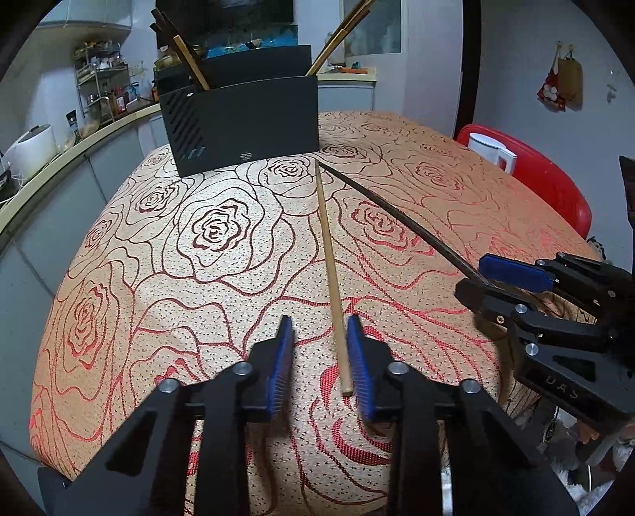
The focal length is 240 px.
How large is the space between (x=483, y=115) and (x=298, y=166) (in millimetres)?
2341

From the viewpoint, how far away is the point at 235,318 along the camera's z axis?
13.7 centimetres

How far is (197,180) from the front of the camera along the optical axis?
0.281 m

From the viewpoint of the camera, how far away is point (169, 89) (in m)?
0.208

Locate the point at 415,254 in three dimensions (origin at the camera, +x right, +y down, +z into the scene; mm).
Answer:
(73, -6, 171)

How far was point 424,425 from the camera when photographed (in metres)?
0.052

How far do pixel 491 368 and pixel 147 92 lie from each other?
1.864 metres

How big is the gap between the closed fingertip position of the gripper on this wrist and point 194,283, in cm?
9.2

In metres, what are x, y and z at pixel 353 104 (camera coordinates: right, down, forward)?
(0.186, -0.795, 1.032)

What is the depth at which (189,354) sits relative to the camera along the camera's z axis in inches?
4.67

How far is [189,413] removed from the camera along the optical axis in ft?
0.205

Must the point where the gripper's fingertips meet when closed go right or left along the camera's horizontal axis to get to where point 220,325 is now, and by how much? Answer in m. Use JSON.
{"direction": "left", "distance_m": 0.056}

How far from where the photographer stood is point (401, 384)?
0.231 ft

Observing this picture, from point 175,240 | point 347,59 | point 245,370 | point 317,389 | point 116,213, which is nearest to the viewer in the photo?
point 245,370

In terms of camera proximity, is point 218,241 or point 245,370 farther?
point 218,241

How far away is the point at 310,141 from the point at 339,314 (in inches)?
10.59

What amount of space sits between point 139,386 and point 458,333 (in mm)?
189

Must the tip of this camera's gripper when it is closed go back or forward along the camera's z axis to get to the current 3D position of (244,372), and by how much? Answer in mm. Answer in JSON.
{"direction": "back", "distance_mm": 55}

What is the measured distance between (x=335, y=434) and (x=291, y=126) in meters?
0.331

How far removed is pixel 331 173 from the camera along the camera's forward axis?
0.269m

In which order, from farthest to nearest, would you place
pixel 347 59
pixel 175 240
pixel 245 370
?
pixel 347 59, pixel 175 240, pixel 245 370

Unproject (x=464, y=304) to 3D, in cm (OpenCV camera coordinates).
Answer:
(9.5, 2.6, 13.5)

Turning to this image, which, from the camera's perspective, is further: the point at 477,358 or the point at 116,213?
the point at 116,213

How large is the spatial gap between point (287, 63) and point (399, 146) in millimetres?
218

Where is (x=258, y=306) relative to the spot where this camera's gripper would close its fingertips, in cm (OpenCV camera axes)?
(-3.5, -0.9, 1.3)

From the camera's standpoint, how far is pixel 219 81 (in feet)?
0.815
